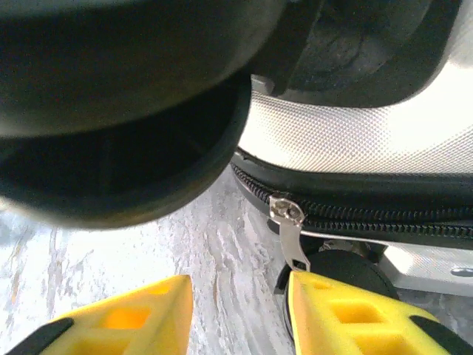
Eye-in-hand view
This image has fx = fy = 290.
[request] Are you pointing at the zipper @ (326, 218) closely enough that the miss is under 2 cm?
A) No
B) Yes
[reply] A)
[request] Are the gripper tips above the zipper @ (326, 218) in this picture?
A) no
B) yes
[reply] A)
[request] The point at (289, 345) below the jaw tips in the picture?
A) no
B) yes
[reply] B)
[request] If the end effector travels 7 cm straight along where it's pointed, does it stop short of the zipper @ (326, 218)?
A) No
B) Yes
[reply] A)
